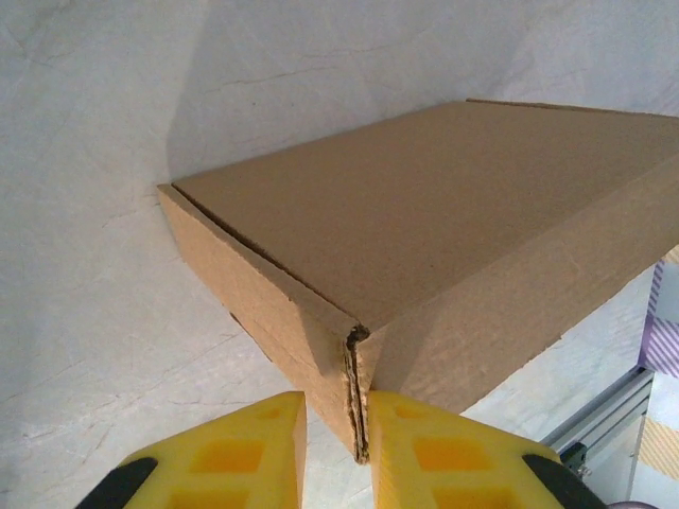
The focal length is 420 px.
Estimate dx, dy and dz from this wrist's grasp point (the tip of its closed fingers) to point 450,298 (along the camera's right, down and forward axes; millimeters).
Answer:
(26, -26, 1)

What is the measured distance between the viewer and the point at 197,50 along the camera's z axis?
0.601ft

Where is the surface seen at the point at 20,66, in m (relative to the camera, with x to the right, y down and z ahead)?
(-0.115, -0.070, 0.151)

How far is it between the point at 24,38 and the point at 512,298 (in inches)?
7.43

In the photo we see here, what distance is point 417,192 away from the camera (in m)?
0.14

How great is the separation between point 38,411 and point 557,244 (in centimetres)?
21.4

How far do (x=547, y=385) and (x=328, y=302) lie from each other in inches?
17.52

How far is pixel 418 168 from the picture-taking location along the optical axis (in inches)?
6.40

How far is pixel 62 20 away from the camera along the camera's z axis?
155 mm

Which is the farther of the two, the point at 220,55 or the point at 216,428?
the point at 220,55

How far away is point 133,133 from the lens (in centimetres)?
17.6

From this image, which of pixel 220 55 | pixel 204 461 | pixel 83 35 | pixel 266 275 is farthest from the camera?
pixel 220 55

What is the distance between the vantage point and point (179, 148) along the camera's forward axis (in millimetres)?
188

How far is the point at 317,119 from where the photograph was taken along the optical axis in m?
0.22

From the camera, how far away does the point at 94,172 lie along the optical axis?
172 mm

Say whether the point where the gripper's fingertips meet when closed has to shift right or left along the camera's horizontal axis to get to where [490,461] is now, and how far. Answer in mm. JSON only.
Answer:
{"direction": "right", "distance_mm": 23}

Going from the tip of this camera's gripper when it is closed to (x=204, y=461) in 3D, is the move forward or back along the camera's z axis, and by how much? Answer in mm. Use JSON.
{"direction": "back", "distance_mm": 26}

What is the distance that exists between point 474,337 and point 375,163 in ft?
0.30

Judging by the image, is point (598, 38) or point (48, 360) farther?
point (598, 38)

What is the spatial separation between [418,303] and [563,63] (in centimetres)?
34.1

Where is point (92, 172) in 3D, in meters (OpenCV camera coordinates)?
(-0.100, -0.035, 0.171)

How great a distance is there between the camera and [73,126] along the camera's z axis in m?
0.16

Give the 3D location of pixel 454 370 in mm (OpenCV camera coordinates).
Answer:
(32, 30, 110)

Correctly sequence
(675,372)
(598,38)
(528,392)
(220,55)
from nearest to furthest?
(220,55) < (598,38) < (528,392) < (675,372)

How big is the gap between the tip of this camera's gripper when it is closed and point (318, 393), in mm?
14

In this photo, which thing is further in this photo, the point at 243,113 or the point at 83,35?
the point at 243,113

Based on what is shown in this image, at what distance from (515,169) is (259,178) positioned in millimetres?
100
